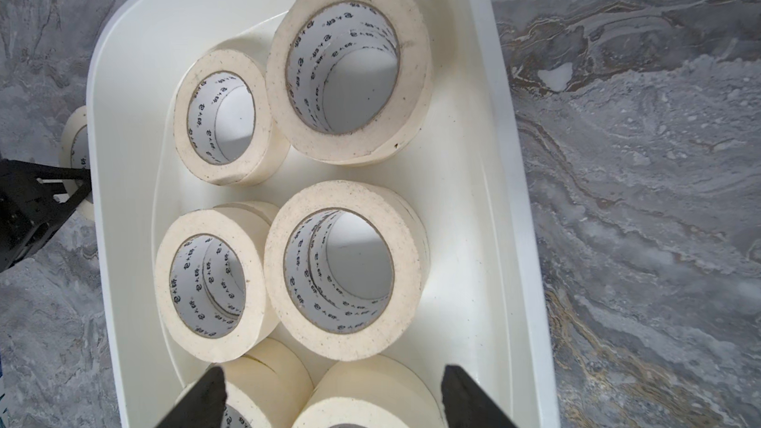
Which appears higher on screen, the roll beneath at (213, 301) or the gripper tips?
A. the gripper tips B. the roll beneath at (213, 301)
B
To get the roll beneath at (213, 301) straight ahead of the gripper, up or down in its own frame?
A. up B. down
B
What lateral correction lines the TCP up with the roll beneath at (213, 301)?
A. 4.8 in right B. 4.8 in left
B
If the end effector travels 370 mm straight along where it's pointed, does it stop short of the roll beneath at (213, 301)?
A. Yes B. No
B
